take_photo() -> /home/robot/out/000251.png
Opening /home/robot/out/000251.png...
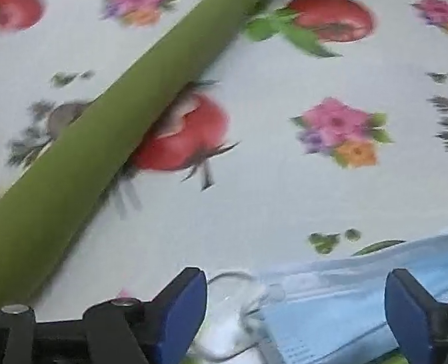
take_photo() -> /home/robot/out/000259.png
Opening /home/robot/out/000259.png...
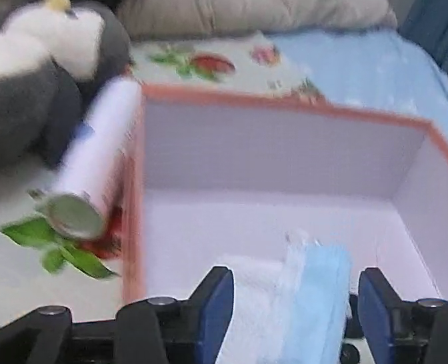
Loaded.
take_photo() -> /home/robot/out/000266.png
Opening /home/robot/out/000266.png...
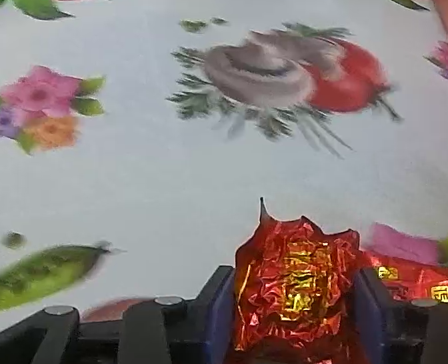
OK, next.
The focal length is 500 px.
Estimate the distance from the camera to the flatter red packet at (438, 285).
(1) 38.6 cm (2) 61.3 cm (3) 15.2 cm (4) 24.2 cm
3

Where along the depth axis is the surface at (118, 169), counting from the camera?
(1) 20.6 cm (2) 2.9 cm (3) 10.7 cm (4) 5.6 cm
1

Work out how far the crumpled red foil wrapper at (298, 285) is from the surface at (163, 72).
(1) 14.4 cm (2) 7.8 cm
1

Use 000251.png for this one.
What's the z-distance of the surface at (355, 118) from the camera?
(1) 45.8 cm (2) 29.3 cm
2

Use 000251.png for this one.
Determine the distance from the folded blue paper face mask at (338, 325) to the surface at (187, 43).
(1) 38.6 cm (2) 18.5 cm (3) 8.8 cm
2

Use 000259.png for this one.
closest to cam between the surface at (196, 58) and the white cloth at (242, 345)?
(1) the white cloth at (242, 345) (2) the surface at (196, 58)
1

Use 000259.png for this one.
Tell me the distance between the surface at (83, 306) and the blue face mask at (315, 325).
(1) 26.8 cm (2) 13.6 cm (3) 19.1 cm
3

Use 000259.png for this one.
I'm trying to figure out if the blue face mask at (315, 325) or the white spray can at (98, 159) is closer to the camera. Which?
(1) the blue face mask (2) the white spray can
1

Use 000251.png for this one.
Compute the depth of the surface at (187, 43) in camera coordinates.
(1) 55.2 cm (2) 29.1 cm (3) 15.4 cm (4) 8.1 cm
2

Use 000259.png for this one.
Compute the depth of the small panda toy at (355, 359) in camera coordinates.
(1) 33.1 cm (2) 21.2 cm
1

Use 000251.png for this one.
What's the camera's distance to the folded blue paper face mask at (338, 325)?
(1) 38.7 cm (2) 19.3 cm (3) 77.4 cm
2

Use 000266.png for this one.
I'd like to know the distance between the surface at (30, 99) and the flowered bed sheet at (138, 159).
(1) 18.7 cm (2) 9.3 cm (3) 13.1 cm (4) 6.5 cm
4

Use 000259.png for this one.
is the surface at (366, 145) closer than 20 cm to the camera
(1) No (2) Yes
1

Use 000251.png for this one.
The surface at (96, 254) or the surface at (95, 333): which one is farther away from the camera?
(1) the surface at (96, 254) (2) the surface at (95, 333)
1

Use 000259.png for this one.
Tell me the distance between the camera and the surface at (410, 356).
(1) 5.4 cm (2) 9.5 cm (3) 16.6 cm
2

